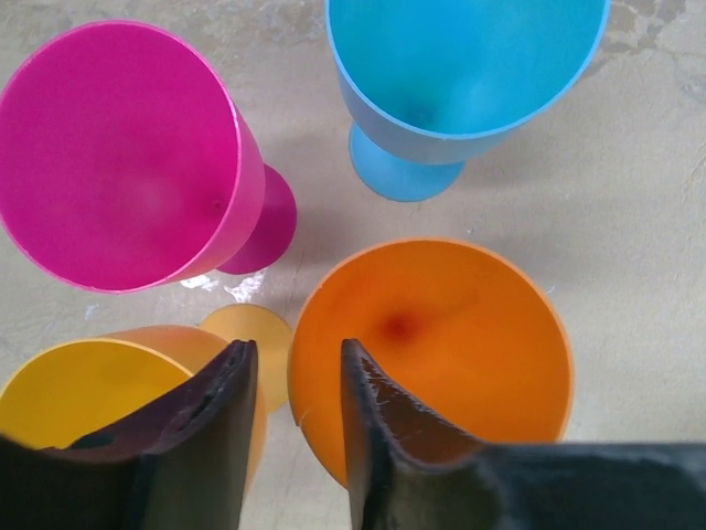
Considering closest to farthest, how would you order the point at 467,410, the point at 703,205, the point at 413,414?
the point at 413,414, the point at 467,410, the point at 703,205

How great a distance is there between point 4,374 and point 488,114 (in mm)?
341

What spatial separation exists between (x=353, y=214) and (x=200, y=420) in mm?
233

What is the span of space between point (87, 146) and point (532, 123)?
0.830 ft

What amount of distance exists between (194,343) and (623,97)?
0.966ft

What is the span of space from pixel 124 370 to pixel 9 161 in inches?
3.51

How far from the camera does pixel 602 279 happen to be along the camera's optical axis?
30.2 cm

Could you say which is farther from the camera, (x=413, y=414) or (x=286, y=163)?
(x=286, y=163)

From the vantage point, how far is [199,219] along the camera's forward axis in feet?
0.799

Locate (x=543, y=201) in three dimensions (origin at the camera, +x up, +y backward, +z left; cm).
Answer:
(3.9, -30.3, -11.8)

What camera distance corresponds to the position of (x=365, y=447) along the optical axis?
2.95 inches

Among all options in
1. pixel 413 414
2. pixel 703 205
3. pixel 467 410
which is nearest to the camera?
pixel 413 414

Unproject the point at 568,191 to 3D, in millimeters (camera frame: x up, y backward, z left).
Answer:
(46, -303, -133)

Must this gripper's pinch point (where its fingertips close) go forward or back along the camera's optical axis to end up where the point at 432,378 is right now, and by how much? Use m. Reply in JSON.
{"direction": "forward", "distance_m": 0.042}

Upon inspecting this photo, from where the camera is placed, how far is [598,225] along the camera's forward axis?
30.3cm

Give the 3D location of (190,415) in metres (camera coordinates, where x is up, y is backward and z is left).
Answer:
(-0.027, -0.083, 0.029)

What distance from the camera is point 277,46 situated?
1.003 ft

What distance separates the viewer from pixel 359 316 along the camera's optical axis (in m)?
0.177

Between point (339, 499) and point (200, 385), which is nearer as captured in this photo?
point (200, 385)

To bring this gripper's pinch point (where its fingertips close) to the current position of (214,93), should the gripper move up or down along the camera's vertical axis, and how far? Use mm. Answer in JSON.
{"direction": "up", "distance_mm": 85}

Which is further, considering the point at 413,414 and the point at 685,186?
the point at 685,186

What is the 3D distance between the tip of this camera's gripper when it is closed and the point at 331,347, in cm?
2.1

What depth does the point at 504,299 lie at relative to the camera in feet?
0.492

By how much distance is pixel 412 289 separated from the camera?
170mm

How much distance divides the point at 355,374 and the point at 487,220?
0.716 feet

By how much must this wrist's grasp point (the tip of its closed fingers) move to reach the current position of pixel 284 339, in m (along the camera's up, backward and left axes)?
(-0.021, -0.155, 0.027)

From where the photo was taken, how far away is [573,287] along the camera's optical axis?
303mm
